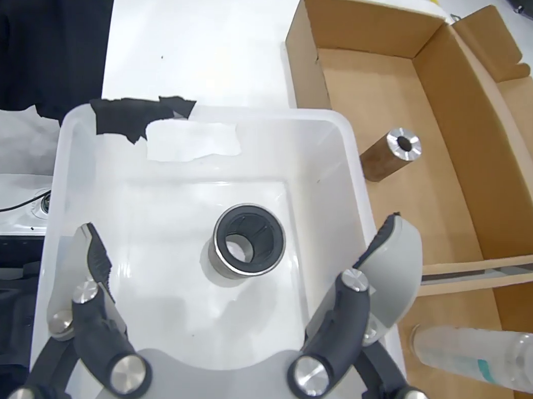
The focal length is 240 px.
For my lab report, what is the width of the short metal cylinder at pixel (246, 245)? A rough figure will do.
About 5 cm.
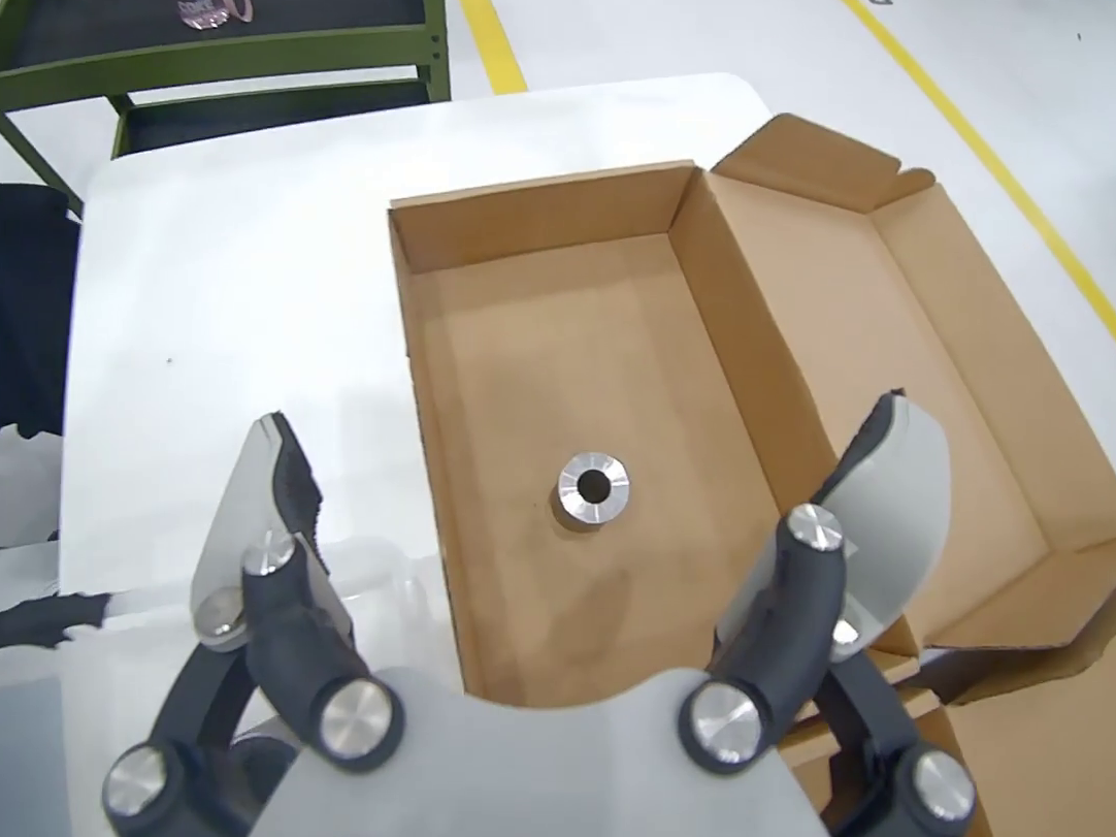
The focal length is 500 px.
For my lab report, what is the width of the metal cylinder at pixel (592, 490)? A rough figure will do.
About 4 cm.
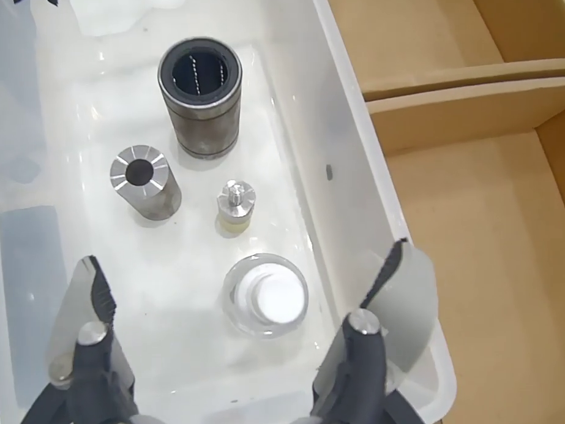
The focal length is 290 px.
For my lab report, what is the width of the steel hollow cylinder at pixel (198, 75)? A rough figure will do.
About 5 cm.
